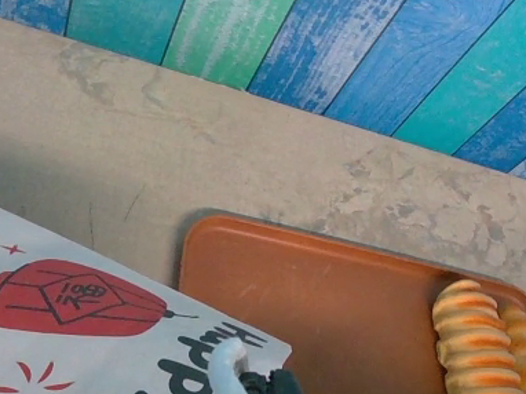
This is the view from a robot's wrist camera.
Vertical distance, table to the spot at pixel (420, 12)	5.3 in
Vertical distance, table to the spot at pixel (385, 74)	2.3 in
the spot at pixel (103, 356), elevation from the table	7.5 in
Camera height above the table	14.4 in
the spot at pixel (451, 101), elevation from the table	2.1 in
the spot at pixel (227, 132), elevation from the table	0.0 in
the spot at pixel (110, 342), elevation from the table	7.4 in
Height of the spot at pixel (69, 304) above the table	7.1 in
